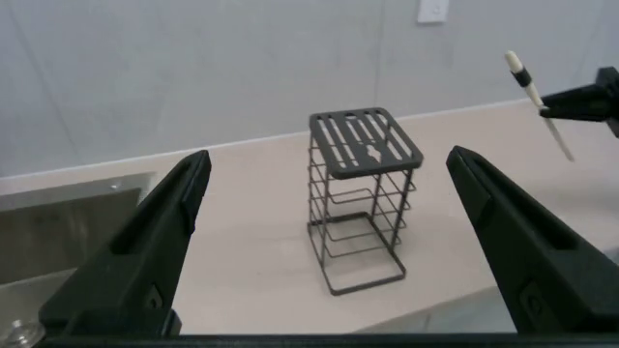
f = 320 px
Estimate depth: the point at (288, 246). 19.4 inches
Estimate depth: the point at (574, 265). 2.9 inches
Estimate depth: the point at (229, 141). 31.5 inches
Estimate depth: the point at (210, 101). 28.8 inches
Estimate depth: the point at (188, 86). 27.6 inches
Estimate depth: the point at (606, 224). 20.5 inches
